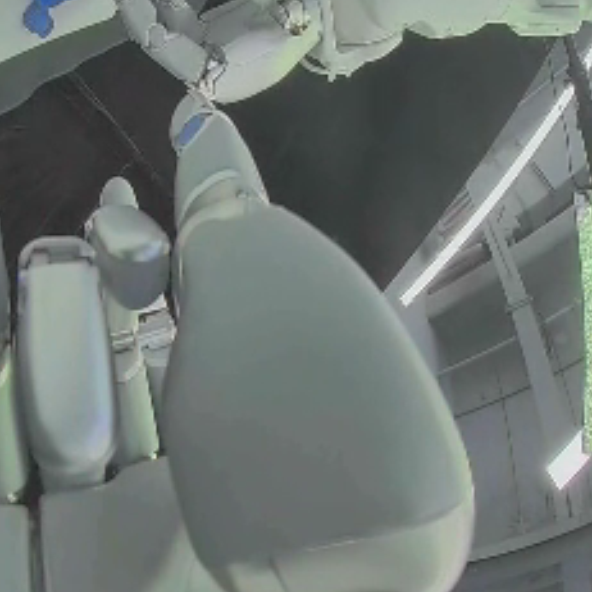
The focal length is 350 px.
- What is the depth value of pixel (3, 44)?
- Approx. 17.3 cm
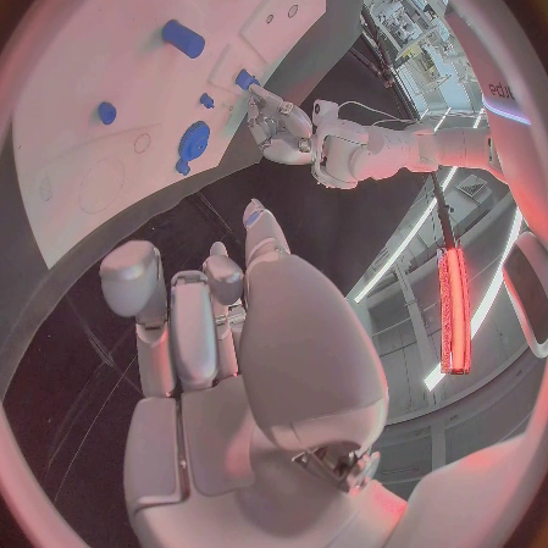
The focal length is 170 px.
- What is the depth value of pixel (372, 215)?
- Approx. 103.3 cm
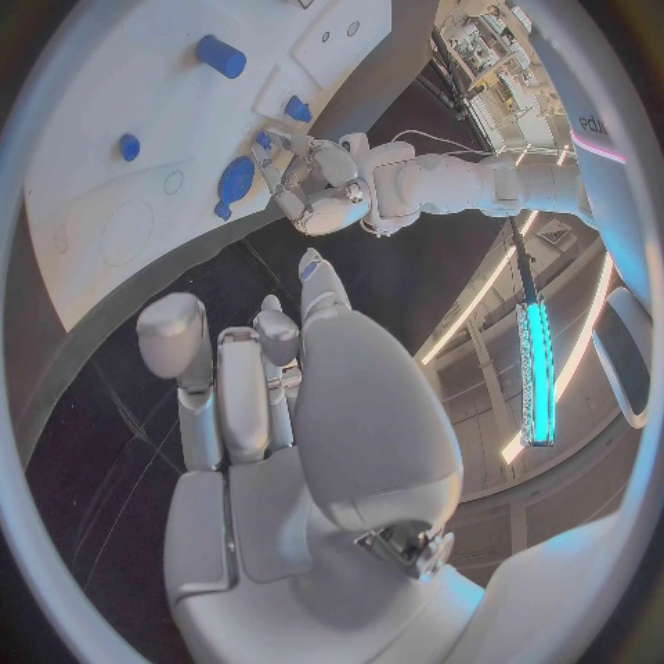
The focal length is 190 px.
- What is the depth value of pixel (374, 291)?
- Approx. 108.5 cm
